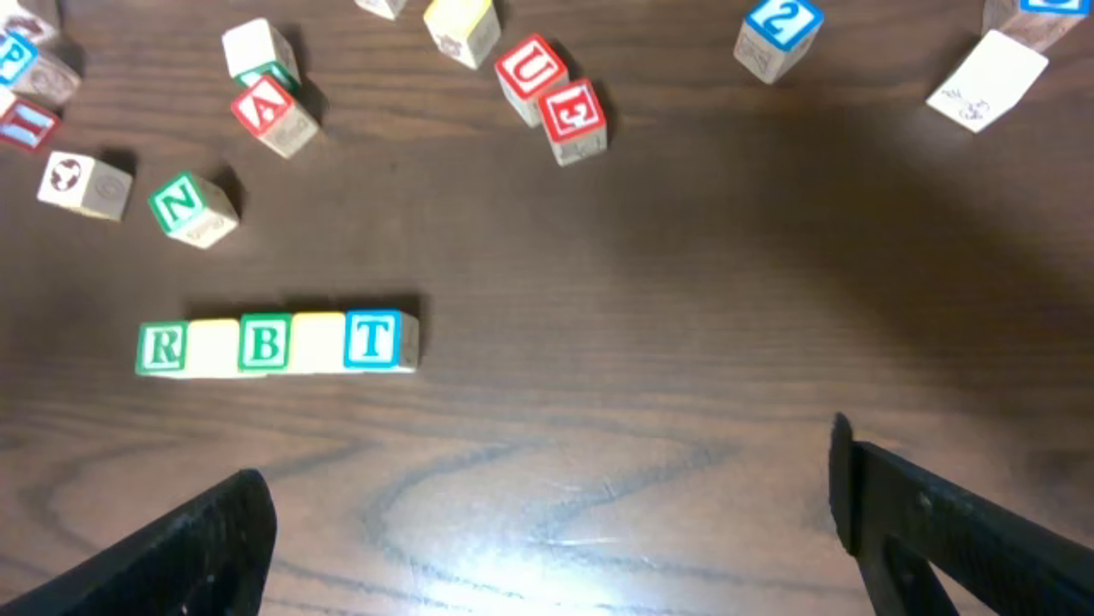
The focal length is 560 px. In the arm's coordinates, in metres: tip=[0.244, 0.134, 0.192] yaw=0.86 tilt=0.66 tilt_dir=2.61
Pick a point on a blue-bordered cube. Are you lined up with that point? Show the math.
Blue-bordered cube: at (382, 331)
Where the gripper would land, going straight down: (595, 458)
Gap right in the image ~ -0.105 m
Gap up in the image ~ 0.062 m
Image right, in the arm's axes = (cos(yaw), sin(yaw)) = (cos(0.86), sin(0.86)) = (0.652, 0.758)
Image up, in the arm's axes = (-sin(yaw), cos(yaw)) = (-0.758, 0.652)
Move = gap right * image right + gap up * image up = -0.105 * (0.652, 0.758) + 0.062 * (-0.758, 0.652) = (-0.115, -0.039) m
Goal = tip + move = (0.244, 0.134) + (-0.115, -0.039) = (0.129, 0.095) m
Distance to move = sqrt((-0.115)**2 + (-0.039)**2) = 0.121 m
Lined up (within 0.02 m)? 0.121 >= 0.02, so no
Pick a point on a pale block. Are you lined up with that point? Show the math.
Pale block: at (453, 31)
Where the gripper would land, going straight down: (595, 458)
Gap right in the image ~ -0.073 m
Gap up in the image ~ 0.230 m
Image right, in the arm's axes = (cos(yaw), sin(yaw)) = (cos(0.86), sin(0.86)) = (0.652, 0.758)
Image up, in the arm's axes = (-sin(yaw), cos(yaw)) = (-0.758, 0.652)
Move = gap right * image right + gap up * image up = -0.073 * (0.652, 0.758) + 0.230 * (-0.758, 0.652) = (-0.222, 0.095) m
Goal = tip + move = (0.244, 0.134) + (-0.222, 0.095) = (0.022, 0.229) m
Distance to move = sqrt((-0.222)**2 + 0.095**2) = 0.241 m
Lined up (within 0.02 m)? 0.241 >= 0.02, so no
